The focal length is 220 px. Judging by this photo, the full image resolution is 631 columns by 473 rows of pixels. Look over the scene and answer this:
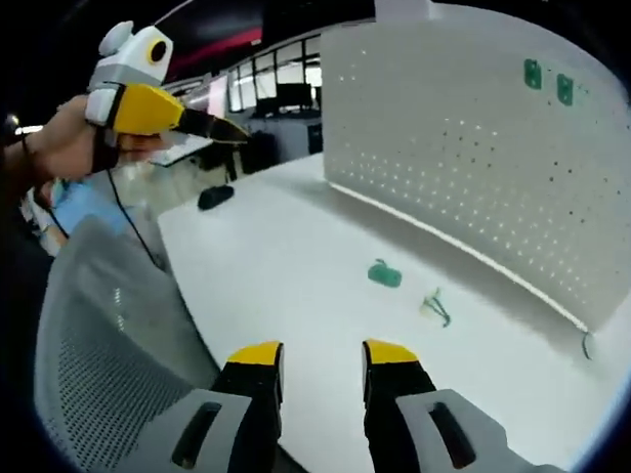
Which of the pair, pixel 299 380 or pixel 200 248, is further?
pixel 200 248

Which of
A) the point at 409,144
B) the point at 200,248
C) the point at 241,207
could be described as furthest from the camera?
the point at 241,207

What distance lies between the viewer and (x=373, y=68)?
0.283 meters

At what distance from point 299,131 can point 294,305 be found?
2.356m

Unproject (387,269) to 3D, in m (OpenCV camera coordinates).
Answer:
(0.096, 0.044, 0.276)

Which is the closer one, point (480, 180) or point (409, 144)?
point (480, 180)

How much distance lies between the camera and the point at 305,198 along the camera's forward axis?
47.4 cm

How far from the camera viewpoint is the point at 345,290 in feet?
0.877

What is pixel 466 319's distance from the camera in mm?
209

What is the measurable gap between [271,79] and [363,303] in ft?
18.303

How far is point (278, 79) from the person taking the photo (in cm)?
407.3

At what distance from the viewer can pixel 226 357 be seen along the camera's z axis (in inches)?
7.62

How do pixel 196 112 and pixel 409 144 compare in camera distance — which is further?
pixel 409 144

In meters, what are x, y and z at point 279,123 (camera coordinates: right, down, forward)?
(-0.441, -1.352, 2.321)

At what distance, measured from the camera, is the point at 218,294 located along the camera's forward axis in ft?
0.872

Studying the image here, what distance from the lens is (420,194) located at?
0.343 metres

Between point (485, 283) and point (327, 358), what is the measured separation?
10.12 inches

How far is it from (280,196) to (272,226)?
0.123 meters

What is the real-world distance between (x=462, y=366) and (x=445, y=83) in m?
0.370

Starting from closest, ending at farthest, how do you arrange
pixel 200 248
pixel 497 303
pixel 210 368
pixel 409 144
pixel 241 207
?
pixel 210 368 → pixel 497 303 → pixel 409 144 → pixel 200 248 → pixel 241 207

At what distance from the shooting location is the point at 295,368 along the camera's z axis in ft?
0.617

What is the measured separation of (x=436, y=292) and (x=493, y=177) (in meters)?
0.188

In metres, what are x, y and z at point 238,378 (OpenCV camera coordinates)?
(-0.030, 0.054, 0.067)
